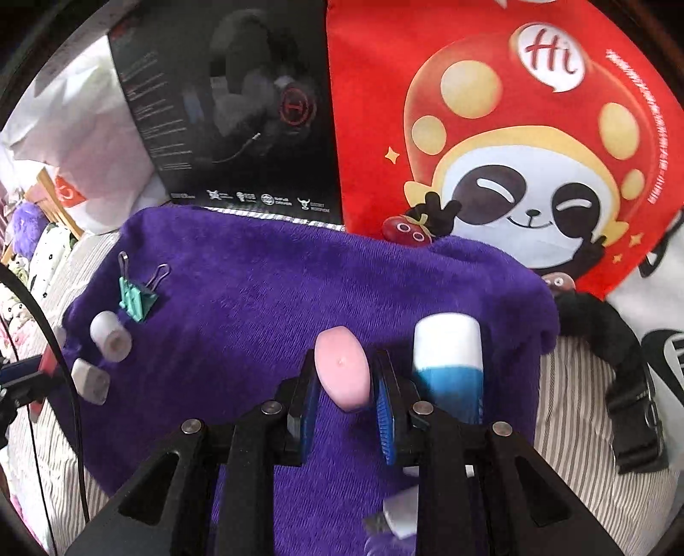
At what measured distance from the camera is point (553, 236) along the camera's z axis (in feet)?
0.385

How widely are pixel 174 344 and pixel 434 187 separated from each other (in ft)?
0.628

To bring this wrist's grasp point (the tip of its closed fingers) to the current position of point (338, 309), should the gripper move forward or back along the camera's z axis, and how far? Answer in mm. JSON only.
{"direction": "forward", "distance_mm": 30}

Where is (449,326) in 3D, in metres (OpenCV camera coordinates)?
(0.048, 0.017, 0.115)

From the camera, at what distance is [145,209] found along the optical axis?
188 mm

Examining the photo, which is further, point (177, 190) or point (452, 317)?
point (177, 190)

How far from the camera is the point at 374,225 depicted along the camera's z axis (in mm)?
166

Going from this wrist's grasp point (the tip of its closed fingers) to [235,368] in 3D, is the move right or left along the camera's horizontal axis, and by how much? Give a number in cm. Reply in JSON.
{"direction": "left", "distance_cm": 6.8}

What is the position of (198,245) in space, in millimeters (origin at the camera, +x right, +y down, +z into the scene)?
(-118, -36, 181)

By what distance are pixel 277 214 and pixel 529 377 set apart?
0.216 meters

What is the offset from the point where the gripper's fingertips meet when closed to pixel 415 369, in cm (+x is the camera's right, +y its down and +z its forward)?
(3.1, 0.0, -1.2)

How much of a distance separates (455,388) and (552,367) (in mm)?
101

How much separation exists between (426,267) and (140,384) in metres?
0.205

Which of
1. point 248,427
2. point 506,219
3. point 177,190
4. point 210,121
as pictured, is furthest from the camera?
point 177,190

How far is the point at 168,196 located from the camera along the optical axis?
0.246m

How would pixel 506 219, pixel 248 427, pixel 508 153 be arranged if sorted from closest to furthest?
pixel 248 427
pixel 508 153
pixel 506 219

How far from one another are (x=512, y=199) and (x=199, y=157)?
0.232 meters

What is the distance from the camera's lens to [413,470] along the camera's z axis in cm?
10.6

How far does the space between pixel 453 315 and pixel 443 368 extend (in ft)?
0.086

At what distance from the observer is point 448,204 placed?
0.130 m

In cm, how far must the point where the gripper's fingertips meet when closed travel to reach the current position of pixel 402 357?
3.2

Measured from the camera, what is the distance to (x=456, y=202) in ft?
0.418

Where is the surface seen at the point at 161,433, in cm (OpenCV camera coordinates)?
(-11.9, 9.1, 11.7)

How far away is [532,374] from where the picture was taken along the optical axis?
0.102m

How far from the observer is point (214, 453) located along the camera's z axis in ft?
0.204

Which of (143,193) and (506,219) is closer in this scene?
(506,219)

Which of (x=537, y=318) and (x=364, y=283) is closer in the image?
(x=537, y=318)
